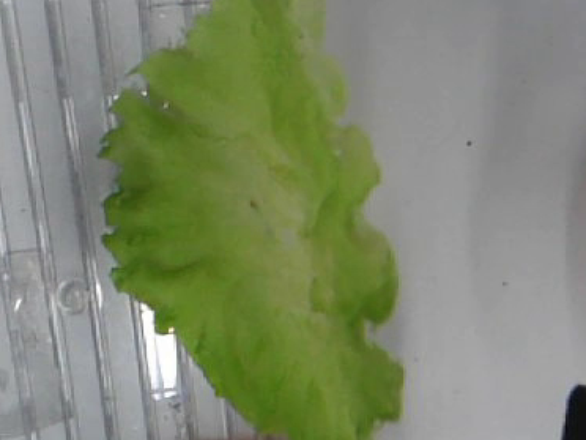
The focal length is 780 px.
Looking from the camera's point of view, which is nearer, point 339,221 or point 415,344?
point 339,221

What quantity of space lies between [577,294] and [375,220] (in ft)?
0.19

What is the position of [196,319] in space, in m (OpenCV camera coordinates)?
(-0.025, 0.026, 0.199)

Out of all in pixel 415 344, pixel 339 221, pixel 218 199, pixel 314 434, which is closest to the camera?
pixel 339 221

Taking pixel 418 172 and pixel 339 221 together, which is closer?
pixel 339 221

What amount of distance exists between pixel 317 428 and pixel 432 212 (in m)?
0.07

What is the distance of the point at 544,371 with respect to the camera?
8.59 inches

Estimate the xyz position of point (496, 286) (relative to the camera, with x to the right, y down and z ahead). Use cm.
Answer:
(5.5, 1.8, 21.3)

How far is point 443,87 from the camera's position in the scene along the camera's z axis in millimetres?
201

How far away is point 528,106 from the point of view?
0.20m

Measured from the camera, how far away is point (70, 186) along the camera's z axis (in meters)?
0.20

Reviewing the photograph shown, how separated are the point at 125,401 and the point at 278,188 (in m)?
0.08

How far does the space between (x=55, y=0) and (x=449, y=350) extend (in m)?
0.14

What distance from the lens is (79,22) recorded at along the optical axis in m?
0.19

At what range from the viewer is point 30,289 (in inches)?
8.11

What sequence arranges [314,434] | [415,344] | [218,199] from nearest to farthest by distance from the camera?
[314,434]
[218,199]
[415,344]

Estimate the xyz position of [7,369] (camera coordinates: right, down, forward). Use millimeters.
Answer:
(-78, 41, 210)

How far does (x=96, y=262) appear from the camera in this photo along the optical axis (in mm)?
205

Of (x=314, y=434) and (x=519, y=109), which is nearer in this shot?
(x=314, y=434)

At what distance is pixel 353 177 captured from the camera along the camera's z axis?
120 millimetres

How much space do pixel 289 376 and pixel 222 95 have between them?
67 millimetres

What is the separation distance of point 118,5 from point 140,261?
6.4cm

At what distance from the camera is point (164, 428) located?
0.708 ft
